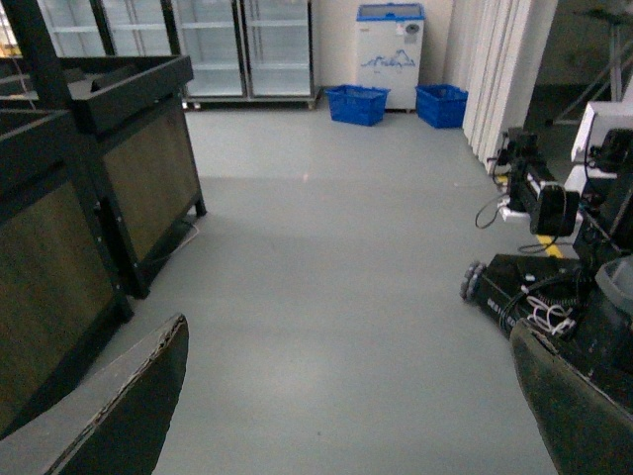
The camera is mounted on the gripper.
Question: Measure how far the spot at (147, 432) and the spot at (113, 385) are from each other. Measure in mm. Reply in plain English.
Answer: Taking depth into account, the spot at (147, 432) and the spot at (113, 385) are 15 millimetres apart.

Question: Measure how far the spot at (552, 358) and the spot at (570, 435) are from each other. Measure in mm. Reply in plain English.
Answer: Taking depth into account, the spot at (552, 358) and the spot at (570, 435) are 15 millimetres apart.

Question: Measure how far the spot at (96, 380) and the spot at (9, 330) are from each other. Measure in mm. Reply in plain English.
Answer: Taking depth into account, the spot at (96, 380) and the spot at (9, 330) are 1019 millimetres apart.

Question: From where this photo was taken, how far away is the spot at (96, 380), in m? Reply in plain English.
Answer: The spot at (96, 380) sits 0.074 metres from the camera.

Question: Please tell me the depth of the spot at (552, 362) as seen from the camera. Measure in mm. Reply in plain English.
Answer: In this image, the depth of the spot at (552, 362) is roughly 82 millimetres.

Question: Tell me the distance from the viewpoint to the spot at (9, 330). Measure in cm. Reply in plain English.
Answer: In camera coordinates, the spot at (9, 330) has a depth of 85.5 centimetres.

